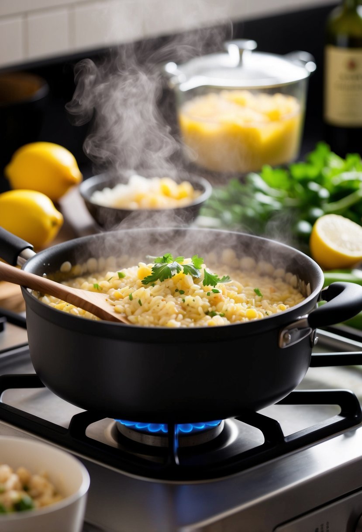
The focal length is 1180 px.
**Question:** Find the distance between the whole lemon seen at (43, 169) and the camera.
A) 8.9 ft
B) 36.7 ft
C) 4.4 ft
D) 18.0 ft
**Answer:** C)

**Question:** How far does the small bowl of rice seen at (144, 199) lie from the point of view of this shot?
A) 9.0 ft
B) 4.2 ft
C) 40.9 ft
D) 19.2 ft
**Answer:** B)

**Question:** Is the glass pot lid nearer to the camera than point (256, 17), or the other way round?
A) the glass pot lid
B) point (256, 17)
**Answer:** A)

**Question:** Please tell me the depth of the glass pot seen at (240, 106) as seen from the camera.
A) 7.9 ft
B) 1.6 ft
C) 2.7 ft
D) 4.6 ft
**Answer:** D)

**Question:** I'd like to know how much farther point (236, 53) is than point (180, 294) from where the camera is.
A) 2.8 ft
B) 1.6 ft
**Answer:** B)

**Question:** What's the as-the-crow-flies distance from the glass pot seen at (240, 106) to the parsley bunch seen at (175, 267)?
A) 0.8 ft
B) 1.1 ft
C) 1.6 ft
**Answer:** C)

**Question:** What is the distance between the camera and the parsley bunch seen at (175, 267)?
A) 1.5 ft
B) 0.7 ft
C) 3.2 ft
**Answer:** C)

